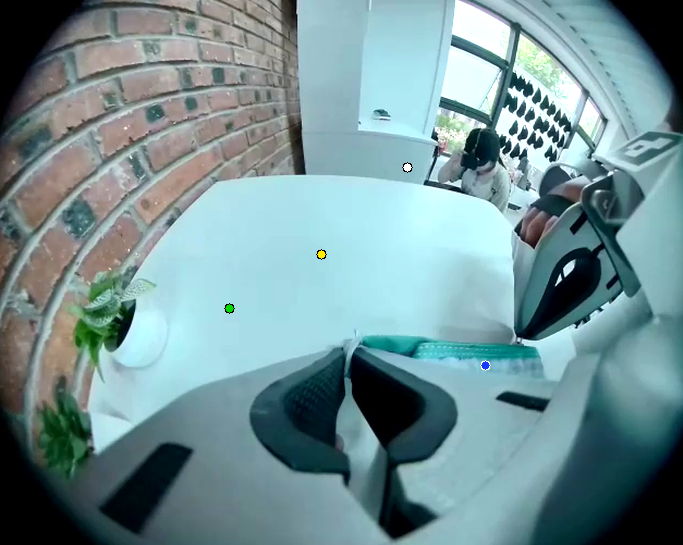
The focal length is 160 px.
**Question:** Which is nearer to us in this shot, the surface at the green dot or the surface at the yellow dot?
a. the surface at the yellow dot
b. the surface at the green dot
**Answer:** b

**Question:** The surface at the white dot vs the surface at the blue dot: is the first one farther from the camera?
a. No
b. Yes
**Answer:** b

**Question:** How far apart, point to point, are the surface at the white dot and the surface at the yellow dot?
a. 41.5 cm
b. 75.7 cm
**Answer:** b

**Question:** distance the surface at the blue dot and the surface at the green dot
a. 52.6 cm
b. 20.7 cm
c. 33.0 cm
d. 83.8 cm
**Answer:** b

